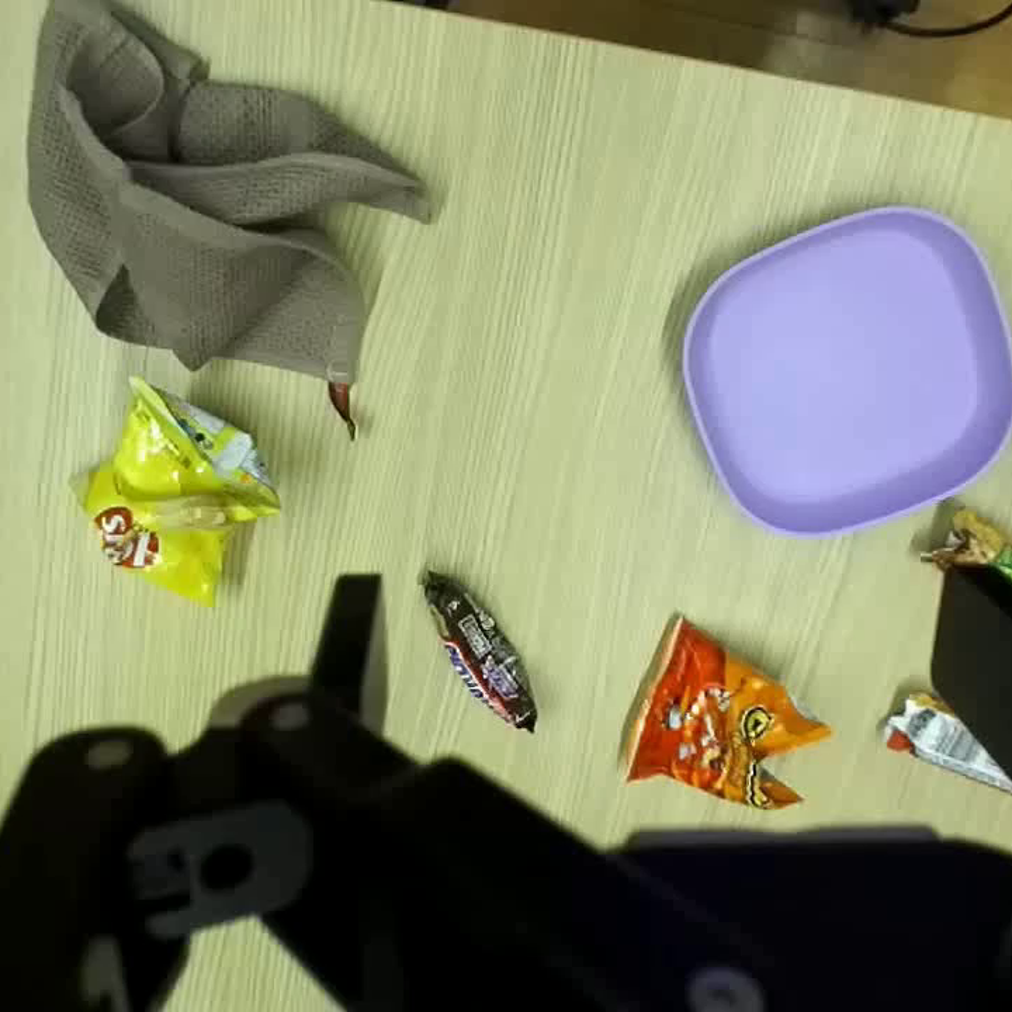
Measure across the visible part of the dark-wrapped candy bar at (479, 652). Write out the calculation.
Actual span ≈ 13.0 cm
Opposite edges: (424, 571), (533, 730)
Apparent span = √((533 − 424)² + (730 − 571)²) = 193 px
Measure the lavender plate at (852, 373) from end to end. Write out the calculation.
Actual span ≈ 18.4 cm
Opposite edges: (797, 235), (908, 513)
Apparent span = √((908 − 797)² + (513 − 235)²) = 299 px
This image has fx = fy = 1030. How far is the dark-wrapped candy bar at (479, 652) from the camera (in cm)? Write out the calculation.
Depth = focal length × actual span / apparent span = 1030 × 13.0 / 193 = 69.4 cm
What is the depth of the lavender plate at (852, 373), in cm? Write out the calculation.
Depth = focal length × actual span / apparent span = 1030 × 18.4 / 299 = 63.4 cm
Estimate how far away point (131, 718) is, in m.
0.743
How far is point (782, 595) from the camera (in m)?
0.685
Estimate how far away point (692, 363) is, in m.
0.619
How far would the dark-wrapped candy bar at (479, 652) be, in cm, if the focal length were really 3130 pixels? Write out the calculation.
Depth = focal length × actual span / apparent span = 3130 × 13.0 / 193 = 210.8 cm
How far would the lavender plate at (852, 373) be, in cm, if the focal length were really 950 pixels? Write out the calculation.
Depth = focal length × actual span / apparent span = 950 × 18.4 / 299 = 58.5 cm
